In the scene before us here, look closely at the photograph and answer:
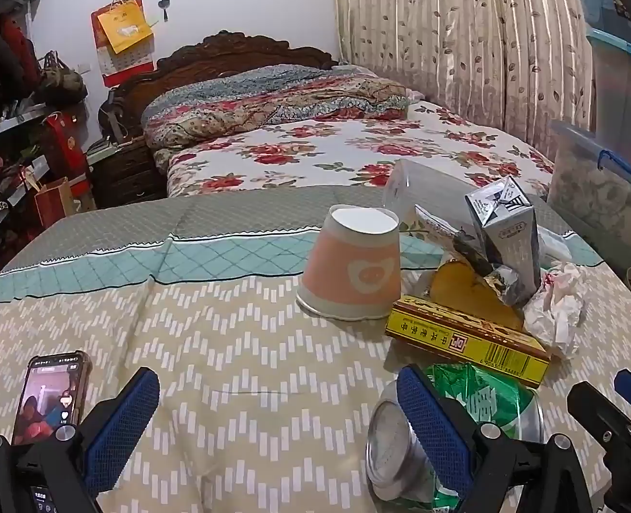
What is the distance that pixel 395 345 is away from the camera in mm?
220

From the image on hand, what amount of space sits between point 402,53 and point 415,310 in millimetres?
1925

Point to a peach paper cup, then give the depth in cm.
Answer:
[350, 265], 20.9 cm

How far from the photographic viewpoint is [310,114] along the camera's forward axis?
1.33 m

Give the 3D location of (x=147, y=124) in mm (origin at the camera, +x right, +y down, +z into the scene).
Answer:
(-891, -763, 1333)

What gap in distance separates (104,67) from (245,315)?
222.7 cm

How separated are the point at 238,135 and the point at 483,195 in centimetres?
117.1

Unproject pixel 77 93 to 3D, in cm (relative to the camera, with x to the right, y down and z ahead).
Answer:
(-144.1, -111.9, 121.3)

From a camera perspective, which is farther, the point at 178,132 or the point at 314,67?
the point at 314,67

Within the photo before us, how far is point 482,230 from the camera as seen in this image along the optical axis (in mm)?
188

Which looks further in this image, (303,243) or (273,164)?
(273,164)

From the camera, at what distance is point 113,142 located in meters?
1.48

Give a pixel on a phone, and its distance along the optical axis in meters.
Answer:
(51, 400), 0.142 meters

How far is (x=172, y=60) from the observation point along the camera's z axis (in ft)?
5.09

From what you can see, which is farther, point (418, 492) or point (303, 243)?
point (303, 243)

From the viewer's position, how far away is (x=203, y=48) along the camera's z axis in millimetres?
1606

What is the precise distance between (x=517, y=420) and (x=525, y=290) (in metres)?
0.13

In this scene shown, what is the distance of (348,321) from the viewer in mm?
239

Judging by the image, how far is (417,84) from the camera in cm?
153.7
